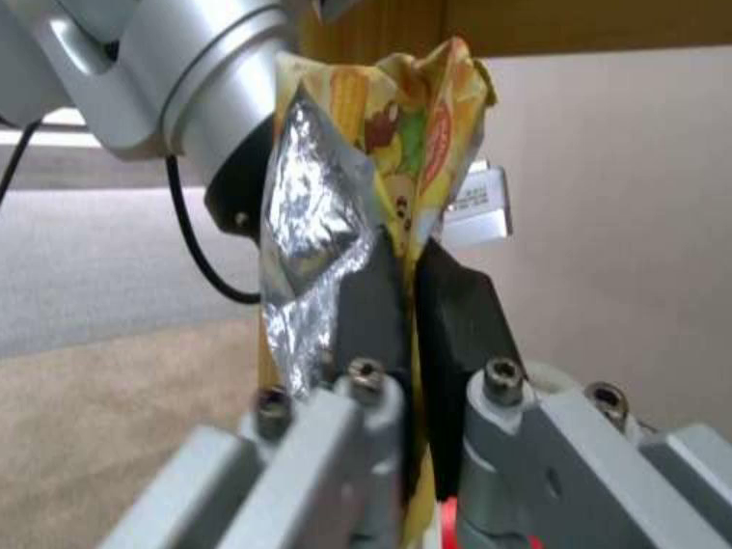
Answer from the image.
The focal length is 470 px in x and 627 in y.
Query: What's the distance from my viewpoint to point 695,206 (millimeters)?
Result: 829 millimeters
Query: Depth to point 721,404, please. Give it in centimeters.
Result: 82.3 centimeters
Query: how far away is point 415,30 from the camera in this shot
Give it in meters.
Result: 0.854 meters
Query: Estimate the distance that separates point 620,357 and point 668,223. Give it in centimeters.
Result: 22.5 centimeters
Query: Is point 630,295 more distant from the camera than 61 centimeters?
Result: yes
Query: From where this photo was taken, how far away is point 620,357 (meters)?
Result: 0.963 meters
